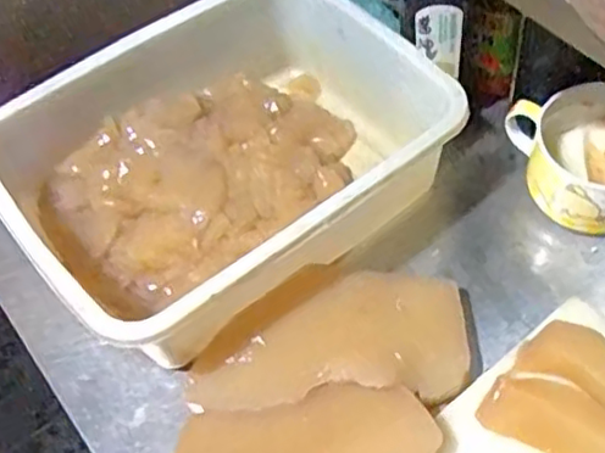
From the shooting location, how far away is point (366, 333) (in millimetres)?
664

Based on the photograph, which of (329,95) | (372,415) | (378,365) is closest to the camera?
(372,415)

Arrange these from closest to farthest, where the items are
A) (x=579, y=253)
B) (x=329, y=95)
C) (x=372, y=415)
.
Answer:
(x=372, y=415) < (x=579, y=253) < (x=329, y=95)

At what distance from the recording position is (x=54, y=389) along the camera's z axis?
0.700m

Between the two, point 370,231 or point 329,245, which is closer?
point 329,245

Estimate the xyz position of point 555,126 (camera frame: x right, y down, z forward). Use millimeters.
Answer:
(260, -104, 763)

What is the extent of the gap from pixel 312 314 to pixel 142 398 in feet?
0.556

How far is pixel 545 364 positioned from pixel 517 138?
267 millimetres

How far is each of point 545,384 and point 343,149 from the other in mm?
349

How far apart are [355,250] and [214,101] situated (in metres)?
0.240

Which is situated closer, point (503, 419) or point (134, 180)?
point (503, 419)

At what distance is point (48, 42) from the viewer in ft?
3.106

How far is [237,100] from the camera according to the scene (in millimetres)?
849

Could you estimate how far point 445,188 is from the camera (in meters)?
0.874

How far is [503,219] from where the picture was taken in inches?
30.13

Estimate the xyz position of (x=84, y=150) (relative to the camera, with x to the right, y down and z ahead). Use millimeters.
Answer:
(-216, -76, 797)

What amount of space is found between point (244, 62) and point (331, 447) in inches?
19.08

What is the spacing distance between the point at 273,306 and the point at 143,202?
0.176 m

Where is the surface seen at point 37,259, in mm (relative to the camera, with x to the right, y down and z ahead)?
(-202, 26, 611)

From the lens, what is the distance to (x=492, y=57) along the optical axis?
81.7 centimetres

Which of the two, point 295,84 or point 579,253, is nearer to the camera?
point 579,253

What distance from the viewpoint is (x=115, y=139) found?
80.2 cm

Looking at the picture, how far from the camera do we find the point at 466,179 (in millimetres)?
861
